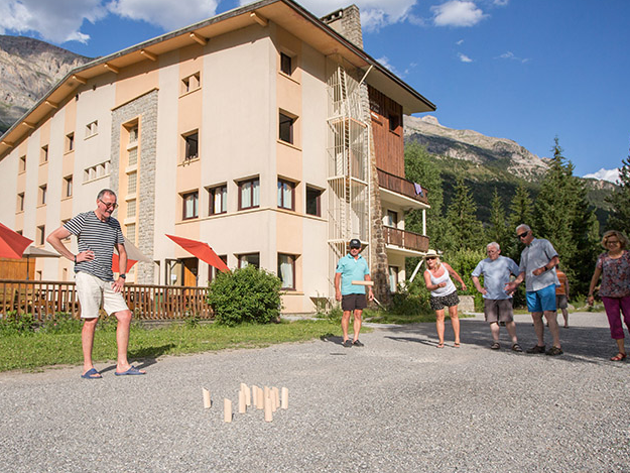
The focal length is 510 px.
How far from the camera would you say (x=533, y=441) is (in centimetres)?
344

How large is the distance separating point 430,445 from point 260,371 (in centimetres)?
327

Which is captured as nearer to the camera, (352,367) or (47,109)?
(352,367)

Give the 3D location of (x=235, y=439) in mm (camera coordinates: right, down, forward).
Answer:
(-546, 1390, 3476)

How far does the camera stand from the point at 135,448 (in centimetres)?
329

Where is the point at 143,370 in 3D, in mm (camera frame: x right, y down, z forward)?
(-2103, 1645, 6209)

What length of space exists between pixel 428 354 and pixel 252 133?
44.2 feet

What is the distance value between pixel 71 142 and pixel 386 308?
2120cm

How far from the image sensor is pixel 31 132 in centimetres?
3510

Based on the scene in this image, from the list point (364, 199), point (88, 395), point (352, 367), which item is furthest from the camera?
point (364, 199)

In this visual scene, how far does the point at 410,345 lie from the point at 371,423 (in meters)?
5.43

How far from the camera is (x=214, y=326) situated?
14.3 m

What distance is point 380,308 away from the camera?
21.9 metres

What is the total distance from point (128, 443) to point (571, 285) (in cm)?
3558

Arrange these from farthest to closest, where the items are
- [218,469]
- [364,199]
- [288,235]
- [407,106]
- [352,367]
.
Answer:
[407,106], [364,199], [288,235], [352,367], [218,469]

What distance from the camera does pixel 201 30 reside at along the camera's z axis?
810 inches

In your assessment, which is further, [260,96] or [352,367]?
[260,96]

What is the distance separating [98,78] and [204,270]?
47.7 feet

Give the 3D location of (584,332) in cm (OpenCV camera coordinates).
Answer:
(627, 223, 1184)

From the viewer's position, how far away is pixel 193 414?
415 centimetres

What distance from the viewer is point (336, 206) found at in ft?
71.4

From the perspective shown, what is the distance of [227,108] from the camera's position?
20295 millimetres

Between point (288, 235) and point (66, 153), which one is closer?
point (288, 235)
